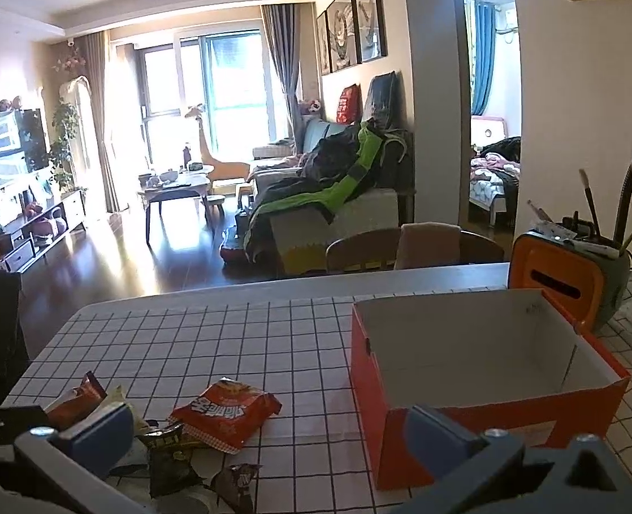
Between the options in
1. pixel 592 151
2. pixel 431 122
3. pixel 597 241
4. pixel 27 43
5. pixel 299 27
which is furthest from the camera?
pixel 299 27

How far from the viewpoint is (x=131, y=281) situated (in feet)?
9.506

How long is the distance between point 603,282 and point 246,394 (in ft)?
1.697

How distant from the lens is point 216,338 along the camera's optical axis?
646 millimetres

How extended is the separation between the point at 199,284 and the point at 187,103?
2699 mm

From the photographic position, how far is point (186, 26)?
13.732 ft

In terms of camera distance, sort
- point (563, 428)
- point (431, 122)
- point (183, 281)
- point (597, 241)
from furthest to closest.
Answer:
point (183, 281) → point (431, 122) → point (597, 241) → point (563, 428)

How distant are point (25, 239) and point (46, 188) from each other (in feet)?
3.296

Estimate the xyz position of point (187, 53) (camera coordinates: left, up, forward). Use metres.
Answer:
(1.418, 2.419, 4.344)

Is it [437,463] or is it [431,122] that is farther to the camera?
[431,122]

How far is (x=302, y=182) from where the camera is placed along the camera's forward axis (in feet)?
7.164

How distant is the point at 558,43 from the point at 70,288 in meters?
3.330

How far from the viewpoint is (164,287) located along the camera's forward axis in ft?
9.081

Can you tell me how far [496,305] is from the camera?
0.516m

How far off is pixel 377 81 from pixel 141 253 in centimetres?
239.6

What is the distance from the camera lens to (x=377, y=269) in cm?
104.5

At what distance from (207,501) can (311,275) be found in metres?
1.944

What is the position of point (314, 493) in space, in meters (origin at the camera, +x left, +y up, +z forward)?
(-0.003, -0.230, 0.366)

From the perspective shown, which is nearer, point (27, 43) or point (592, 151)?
point (592, 151)

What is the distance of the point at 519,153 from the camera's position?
3473 millimetres

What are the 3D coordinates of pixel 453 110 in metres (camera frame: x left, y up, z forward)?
(-0.785, 0.839, 2.200)

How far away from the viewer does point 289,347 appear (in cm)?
62.0

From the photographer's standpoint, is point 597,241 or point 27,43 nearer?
point 597,241
